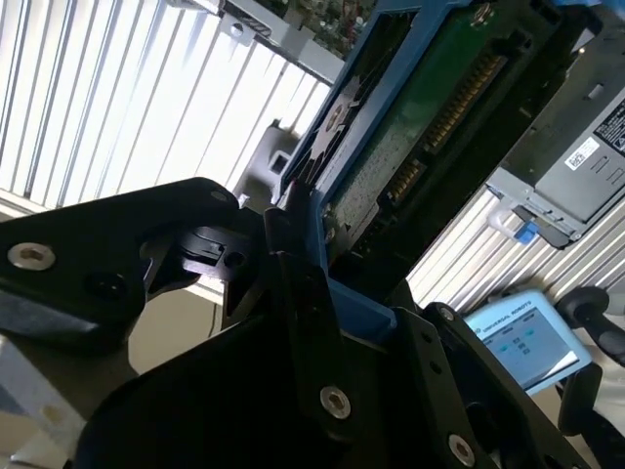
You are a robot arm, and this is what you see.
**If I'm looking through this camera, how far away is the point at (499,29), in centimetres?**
Roughly 9.3 cm

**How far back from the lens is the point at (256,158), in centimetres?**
Roughly 47.3 cm

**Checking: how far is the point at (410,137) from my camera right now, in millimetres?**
Roughly 108 mm

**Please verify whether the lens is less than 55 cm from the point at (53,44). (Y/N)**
Y

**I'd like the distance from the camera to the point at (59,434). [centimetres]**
Roughly 6.0 cm

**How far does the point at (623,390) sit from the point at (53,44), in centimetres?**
Roughly 118.4 cm

